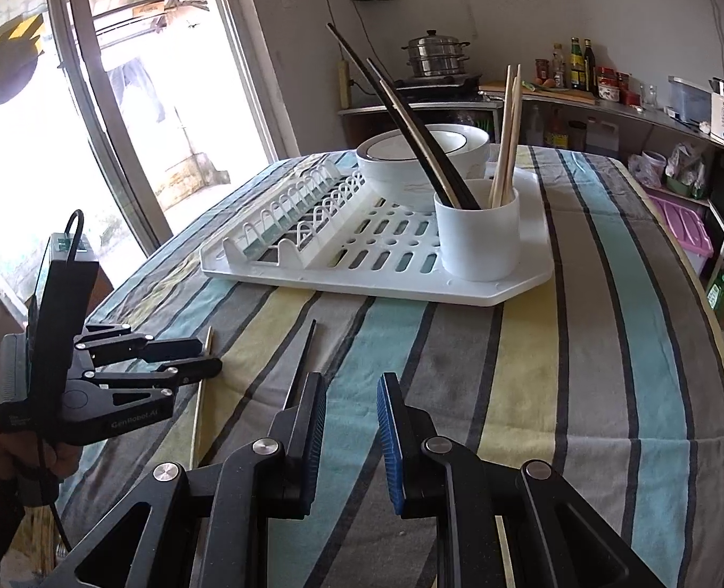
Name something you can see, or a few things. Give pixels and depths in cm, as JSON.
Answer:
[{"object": "wooden chopstick", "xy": [196, 412], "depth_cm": 21.0}, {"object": "black chopstick", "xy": [306, 349], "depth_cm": 24.1}]

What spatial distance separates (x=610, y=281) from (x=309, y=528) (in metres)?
0.293

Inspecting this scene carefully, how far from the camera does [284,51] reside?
1009mm

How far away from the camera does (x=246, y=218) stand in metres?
0.448

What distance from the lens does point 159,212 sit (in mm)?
932

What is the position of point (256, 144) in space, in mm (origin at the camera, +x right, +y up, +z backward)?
(-457, 663, -1290)

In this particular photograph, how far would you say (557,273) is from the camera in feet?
0.816

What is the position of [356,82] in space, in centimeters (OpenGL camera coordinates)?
(-1.4, 101.0, -133.0)

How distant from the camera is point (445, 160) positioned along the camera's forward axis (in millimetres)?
253

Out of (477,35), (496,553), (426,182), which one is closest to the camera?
(496,553)

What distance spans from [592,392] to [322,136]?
1.407 meters

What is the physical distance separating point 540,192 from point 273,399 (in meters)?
0.347

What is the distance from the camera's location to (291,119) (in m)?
1.166

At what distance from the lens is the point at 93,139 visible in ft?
2.241

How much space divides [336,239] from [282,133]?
1.103m

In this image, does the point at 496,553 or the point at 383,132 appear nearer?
the point at 496,553

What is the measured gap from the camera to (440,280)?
0.835 ft

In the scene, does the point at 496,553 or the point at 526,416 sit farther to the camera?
the point at 526,416
